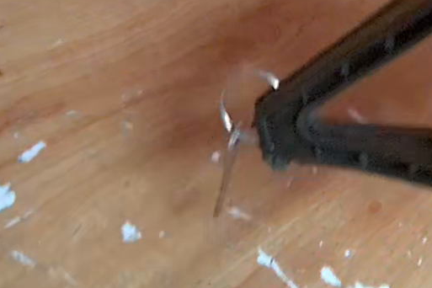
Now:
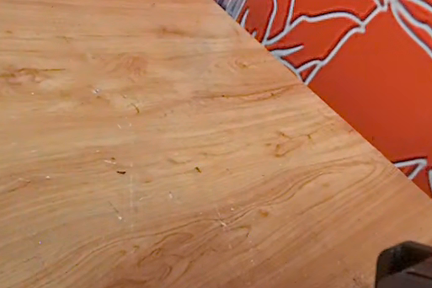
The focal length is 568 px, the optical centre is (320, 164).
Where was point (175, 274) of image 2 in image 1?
[286, 36]
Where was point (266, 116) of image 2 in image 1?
out of view
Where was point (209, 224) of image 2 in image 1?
out of view
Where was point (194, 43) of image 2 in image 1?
out of view
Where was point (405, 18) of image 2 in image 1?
out of view
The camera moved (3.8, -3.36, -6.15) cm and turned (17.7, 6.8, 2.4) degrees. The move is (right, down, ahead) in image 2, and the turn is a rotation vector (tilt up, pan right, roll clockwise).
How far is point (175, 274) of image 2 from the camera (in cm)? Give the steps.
Same point in image 1: (286, 36)
Lens distortion: small, but non-square pixels can throw off triangulation
Depth by eye ≈ 36.4 cm
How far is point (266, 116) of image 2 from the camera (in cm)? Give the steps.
Same point in image 1: out of view, so can't triangulate
Depth by eye ≈ 60.3 cm
